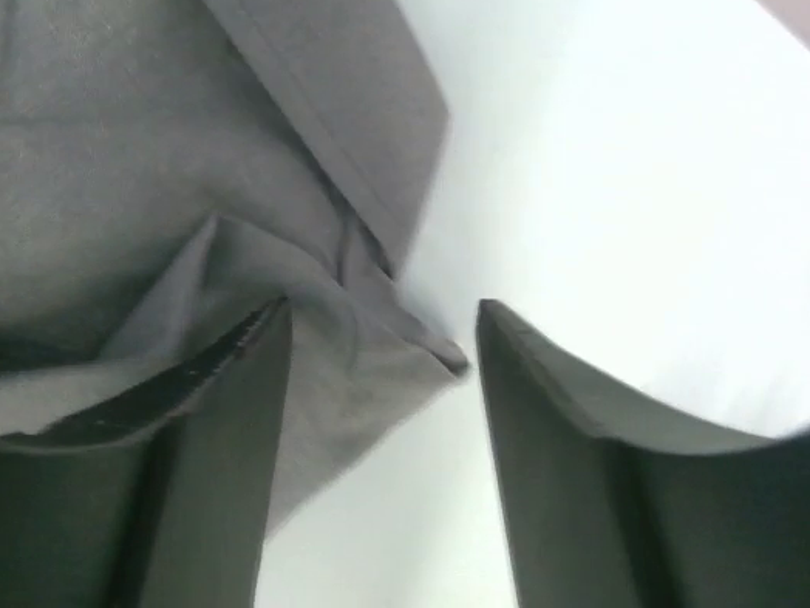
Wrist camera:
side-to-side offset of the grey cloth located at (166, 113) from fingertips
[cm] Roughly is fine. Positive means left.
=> +5
